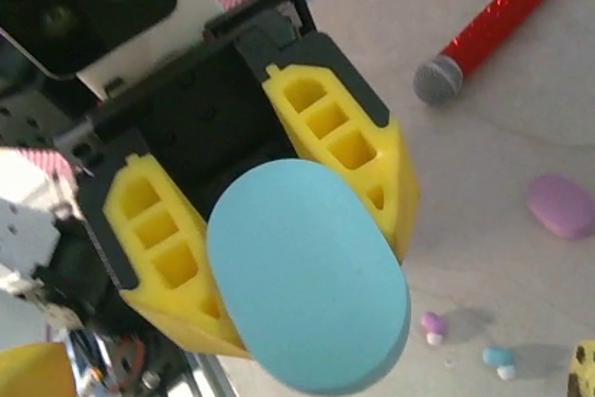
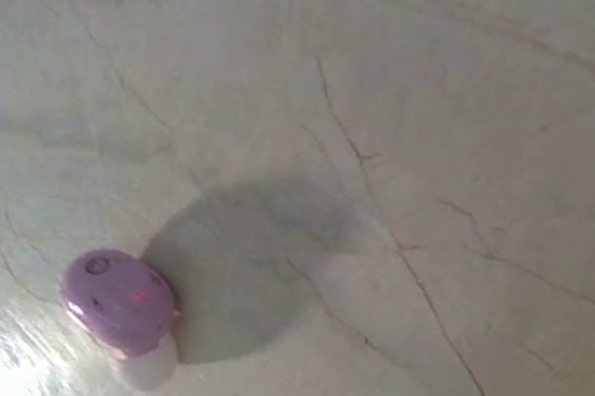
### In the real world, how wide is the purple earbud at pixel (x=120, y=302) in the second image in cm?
2.1 centimetres

